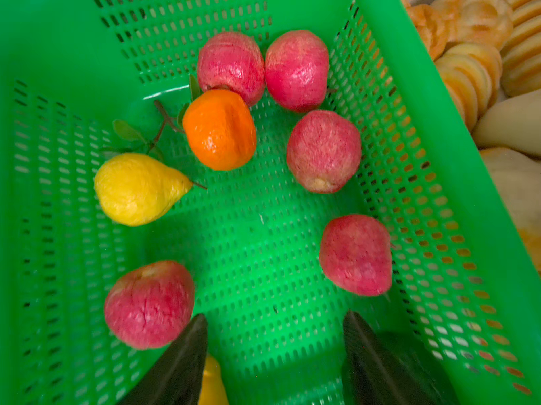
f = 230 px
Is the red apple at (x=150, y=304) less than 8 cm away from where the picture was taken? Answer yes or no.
No.
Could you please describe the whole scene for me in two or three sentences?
The camera looks down into a green plastic basket with holes in its sides, which holds several red apples, an orange fruit and a yellow pear. Two dark gripper fingers reach in from the bottom of the view, with another yellow item partly hidden behind one of them. Outside the basket on the right are some pale and golden-brown items that look like food.
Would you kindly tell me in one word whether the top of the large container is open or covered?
Open
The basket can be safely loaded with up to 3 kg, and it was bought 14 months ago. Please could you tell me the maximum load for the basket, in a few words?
3 kg
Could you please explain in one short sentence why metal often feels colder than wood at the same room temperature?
Metal conducts heat away from your skin faster than wood does.
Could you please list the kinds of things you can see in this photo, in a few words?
Red apples, an orange fruit, a yellow pear, a green basket, gripper fingers
